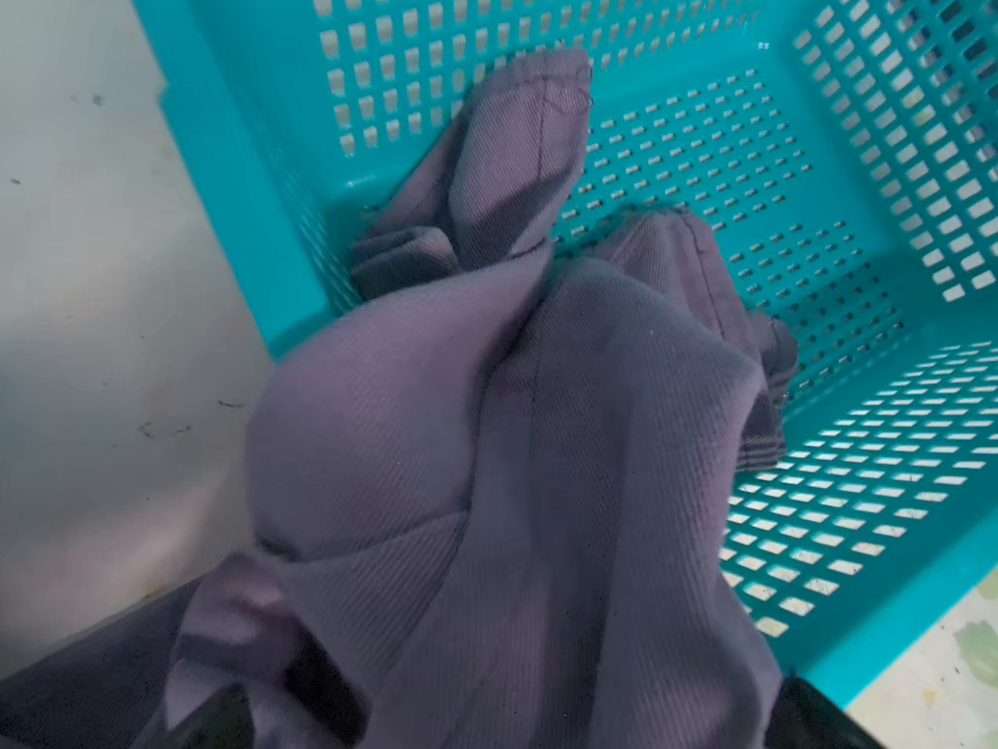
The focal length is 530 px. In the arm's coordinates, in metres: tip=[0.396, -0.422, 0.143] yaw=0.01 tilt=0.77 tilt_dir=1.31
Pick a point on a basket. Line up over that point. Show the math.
Basket: pixel (871, 81)
Where the gripper would land: (438, 597)
Offset right in the picture ≈ 0.218 m
Offset up in the picture ≈ 0.241 m
Picture right, in the arm's axes = (cos(yaw), sin(yaw)) = (cos(0.01), sin(0.01)) = (1.000, 0.010)
Picture up, in the arm's axes = (-sin(yaw), cos(yaw)) = (-0.010, 1.000)
Move = offset right · picture right + offset up · picture up = 0.218 · (1.000, 0.010) + 0.241 · (-0.010, 1.000) = (0.216, 0.243) m
Target = tip + move = (0.396, -0.422) + (0.216, 0.243) = (0.612, -0.179) m
Distance to move = √(0.216² + 0.243²) = 0.325 m
Already lined up (within 0.02 m)? 0.325 ≥ 0.02, so no
